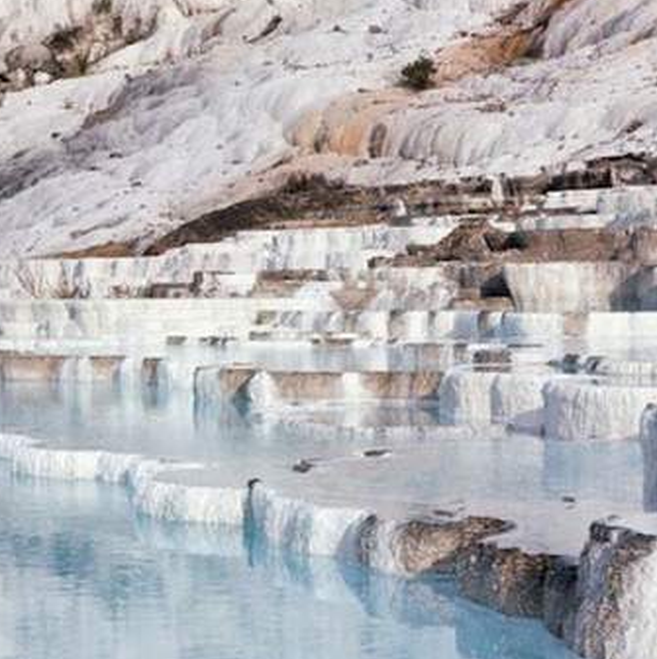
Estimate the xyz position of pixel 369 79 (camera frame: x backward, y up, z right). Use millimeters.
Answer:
(-28360, 3829, 632)

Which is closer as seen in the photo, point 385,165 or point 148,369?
point 148,369

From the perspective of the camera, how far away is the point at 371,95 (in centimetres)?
2733

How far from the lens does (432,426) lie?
1179 cm

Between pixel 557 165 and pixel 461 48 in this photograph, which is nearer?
pixel 557 165

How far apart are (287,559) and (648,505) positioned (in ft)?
5.55

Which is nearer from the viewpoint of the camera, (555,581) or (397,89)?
(555,581)

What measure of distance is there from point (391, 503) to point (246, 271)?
1051cm

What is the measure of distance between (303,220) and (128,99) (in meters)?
10.3

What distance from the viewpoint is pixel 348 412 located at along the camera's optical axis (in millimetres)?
12519

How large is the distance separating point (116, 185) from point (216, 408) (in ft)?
45.3

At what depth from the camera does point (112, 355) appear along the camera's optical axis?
52.1 ft

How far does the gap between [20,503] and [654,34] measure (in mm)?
17351

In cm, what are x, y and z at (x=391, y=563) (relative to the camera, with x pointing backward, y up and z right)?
(-813, -104, 28)

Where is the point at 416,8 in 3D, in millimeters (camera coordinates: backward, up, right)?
(-31629, 5470, 1508)

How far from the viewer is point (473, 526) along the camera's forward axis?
7995 mm

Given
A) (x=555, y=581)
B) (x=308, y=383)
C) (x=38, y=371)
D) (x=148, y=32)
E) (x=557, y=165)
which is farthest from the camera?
(x=148, y=32)

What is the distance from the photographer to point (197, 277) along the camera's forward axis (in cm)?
1885

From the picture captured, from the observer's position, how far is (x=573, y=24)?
27.4 meters

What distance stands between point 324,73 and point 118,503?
63.1ft

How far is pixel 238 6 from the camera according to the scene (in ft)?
112

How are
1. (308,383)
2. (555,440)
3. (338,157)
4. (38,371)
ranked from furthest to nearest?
1. (338,157)
2. (38,371)
3. (308,383)
4. (555,440)

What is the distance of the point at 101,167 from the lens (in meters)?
27.8
